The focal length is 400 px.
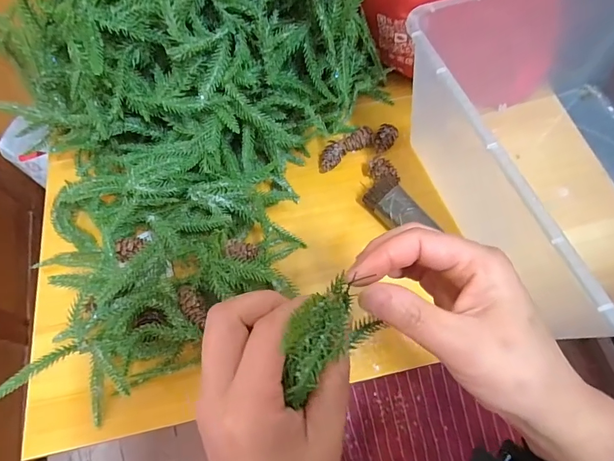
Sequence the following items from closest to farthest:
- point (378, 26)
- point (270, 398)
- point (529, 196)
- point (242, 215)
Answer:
point (270, 398), point (529, 196), point (242, 215), point (378, 26)

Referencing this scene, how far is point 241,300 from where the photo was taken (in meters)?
0.184

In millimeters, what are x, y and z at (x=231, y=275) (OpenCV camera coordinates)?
(-60, 36, 318)

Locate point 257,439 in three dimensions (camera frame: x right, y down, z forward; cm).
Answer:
(-2.0, 8.2, 15.6)

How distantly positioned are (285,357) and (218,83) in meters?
0.245

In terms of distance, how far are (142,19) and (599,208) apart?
46.4 cm

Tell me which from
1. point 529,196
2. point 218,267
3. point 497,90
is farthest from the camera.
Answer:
point 497,90

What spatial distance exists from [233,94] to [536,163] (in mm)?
329

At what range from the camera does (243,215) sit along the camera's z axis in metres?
0.355

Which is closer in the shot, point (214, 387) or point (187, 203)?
point (214, 387)

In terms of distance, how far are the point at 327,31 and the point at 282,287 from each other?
0.746ft

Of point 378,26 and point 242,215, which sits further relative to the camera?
point 378,26

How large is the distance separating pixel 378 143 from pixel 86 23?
0.290m

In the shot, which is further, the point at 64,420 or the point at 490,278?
the point at 64,420

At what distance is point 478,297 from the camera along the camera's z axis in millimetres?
187

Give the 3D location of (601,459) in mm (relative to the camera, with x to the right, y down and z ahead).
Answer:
(138, 107, 186)

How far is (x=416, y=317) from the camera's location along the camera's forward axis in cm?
17.9

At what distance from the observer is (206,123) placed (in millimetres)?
356

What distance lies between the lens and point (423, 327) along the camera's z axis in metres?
0.179

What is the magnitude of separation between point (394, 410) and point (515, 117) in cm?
34.7

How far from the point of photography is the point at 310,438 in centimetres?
17.3

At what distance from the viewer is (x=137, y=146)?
38.9 cm

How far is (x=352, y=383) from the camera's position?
1.282 ft
